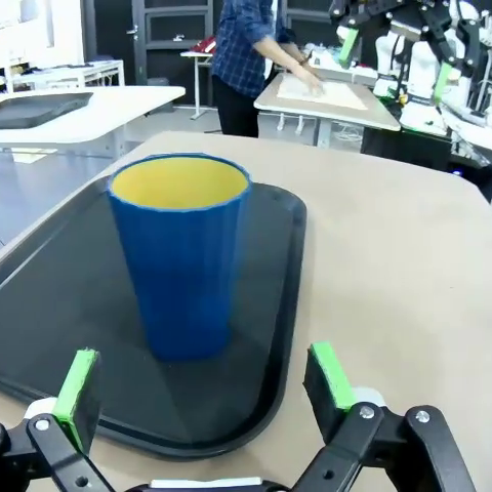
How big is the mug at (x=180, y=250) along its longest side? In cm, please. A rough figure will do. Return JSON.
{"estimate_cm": 13}

